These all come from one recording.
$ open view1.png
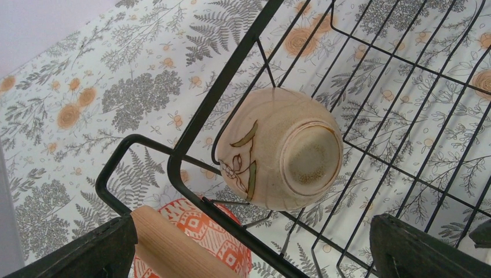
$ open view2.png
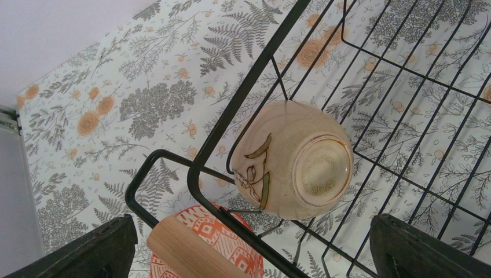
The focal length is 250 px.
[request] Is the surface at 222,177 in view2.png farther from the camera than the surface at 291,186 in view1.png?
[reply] Yep.
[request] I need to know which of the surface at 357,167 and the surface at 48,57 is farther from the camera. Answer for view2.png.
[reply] The surface at 48,57.
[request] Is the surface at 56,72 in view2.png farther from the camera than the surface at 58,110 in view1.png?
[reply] Yep.
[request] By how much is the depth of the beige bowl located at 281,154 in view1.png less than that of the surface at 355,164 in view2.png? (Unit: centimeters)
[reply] 10.0 cm.
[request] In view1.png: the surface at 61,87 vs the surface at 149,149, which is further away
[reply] The surface at 61,87.
